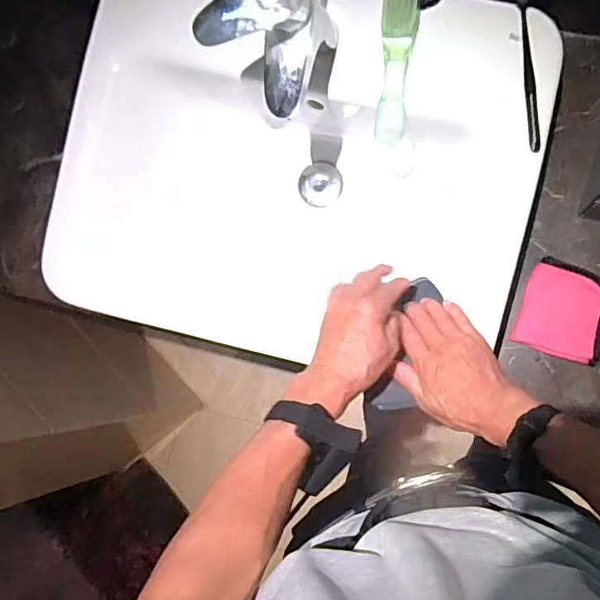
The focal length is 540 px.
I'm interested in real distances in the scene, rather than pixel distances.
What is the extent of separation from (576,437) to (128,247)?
56.2cm

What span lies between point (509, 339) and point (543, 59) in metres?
0.308

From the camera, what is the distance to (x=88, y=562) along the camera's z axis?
1.382 meters

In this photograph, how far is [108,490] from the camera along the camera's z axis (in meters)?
1.360

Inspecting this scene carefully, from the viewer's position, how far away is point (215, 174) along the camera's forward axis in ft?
2.473

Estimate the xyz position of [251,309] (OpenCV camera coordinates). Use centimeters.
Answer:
(-5.6, 1.6, 73.3)

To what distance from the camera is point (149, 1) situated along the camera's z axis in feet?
2.327

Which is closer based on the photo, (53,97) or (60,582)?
(53,97)

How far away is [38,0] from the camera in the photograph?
0.765 metres

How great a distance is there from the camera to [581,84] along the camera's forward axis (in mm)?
643

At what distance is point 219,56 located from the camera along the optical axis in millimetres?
730

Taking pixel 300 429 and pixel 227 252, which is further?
pixel 227 252

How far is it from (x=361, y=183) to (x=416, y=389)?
1.029ft

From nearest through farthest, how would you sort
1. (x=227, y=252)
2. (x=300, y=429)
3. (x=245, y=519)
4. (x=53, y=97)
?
(x=245, y=519) → (x=300, y=429) → (x=227, y=252) → (x=53, y=97)

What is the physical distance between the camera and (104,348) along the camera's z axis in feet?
4.135

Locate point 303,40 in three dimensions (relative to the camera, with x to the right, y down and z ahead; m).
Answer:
(0.011, -0.245, 0.557)

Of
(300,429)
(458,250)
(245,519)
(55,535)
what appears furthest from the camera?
(55,535)

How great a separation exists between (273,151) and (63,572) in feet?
3.885

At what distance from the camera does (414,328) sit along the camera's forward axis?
22.22 inches

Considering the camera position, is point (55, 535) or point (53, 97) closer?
point (53, 97)

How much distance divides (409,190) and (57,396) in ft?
2.734

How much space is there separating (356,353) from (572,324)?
0.294 metres

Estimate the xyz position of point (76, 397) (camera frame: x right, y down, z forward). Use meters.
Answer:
(-0.447, 0.212, 1.210)
